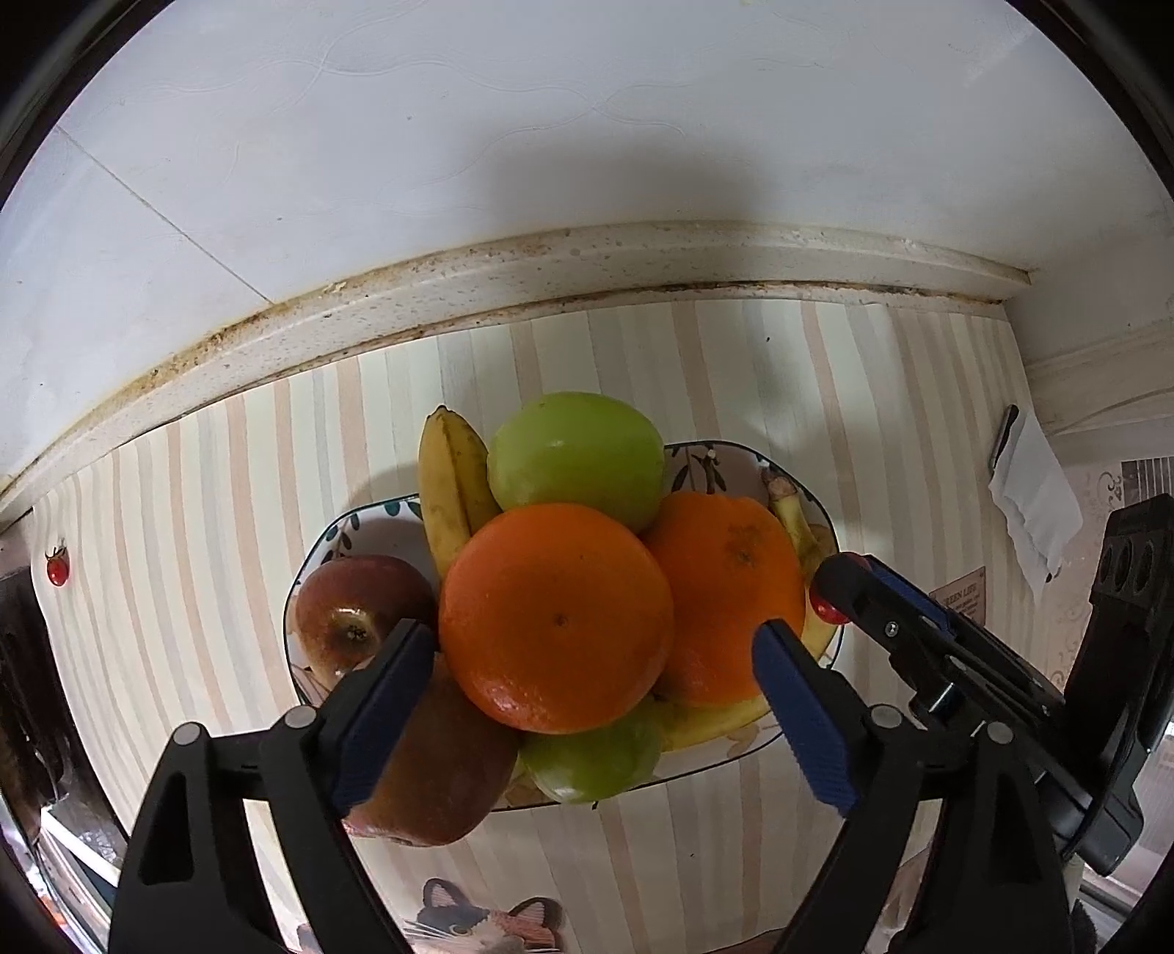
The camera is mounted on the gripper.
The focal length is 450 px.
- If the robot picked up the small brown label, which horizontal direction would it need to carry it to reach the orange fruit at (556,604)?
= left
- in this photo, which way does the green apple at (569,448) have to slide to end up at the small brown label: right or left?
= right
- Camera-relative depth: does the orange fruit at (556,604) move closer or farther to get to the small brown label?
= farther
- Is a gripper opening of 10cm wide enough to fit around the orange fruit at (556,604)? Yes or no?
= Yes.
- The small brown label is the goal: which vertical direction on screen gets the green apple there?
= down
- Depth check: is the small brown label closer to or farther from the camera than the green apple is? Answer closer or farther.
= farther
